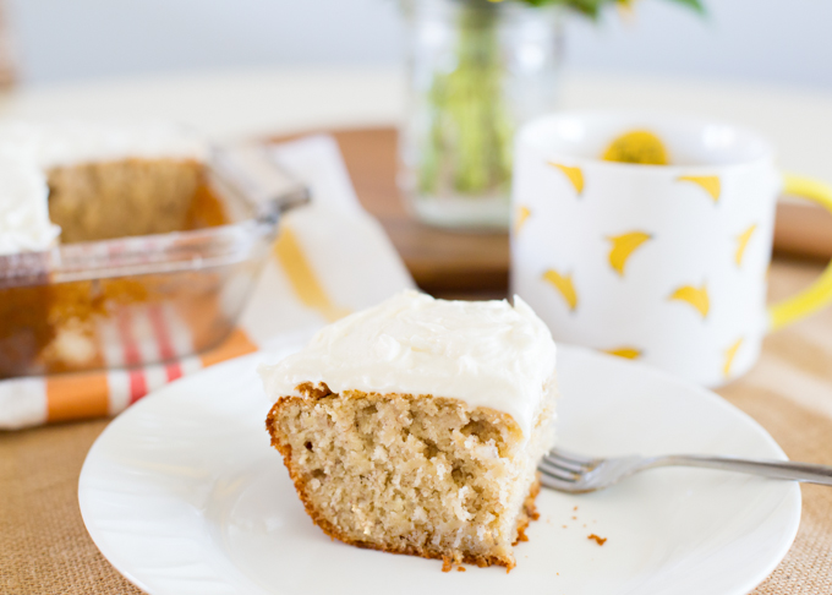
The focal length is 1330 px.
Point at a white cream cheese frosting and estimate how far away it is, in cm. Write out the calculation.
Position in the image: (431, 354)
Edges: (262, 366), (553, 356)
Apparent span = √((553 − 262)² + (366 − 356)²) = 291 px
Actual span ≈ 7.5 cm
Depth = focal length × actual span ÷ apparent span = 1330 × 7.5 ÷ 291 = 34.3 cm
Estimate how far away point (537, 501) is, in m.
0.365
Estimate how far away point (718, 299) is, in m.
0.418
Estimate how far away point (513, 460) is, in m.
0.339
